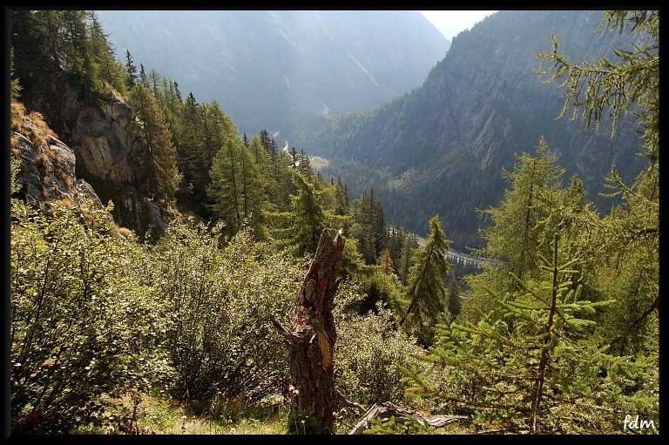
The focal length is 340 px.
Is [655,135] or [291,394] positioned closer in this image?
[655,135]

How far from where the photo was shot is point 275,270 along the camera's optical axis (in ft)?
32.3

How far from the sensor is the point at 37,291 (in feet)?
15.6

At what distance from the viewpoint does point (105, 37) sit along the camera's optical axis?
158ft

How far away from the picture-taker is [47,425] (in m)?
4.62

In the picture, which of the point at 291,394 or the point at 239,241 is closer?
the point at 291,394

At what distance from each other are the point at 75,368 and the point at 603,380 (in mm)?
6819

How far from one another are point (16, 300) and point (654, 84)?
8994 mm

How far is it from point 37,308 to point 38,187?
18508mm

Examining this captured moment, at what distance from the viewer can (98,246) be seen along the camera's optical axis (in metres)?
5.29

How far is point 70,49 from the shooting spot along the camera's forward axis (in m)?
34.7

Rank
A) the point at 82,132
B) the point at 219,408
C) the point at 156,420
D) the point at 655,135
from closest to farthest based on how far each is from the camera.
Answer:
1. the point at 655,135
2. the point at 156,420
3. the point at 219,408
4. the point at 82,132

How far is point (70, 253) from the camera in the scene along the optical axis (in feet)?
16.5

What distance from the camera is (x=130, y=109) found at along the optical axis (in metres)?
36.3

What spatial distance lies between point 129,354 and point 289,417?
3.02 meters

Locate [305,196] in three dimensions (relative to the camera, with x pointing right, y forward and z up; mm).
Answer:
(-1559, 18219, 1396)

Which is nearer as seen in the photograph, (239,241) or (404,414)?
(404,414)

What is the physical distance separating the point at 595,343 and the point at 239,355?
727 cm

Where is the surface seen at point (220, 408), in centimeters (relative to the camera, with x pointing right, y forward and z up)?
(-243, 730, -399)

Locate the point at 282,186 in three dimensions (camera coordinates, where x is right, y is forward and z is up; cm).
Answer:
(-840, 5528, 579)

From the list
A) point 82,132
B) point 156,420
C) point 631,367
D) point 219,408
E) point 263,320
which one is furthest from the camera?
point 82,132

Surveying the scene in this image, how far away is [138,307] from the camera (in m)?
5.42

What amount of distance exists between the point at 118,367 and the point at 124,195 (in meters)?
33.3
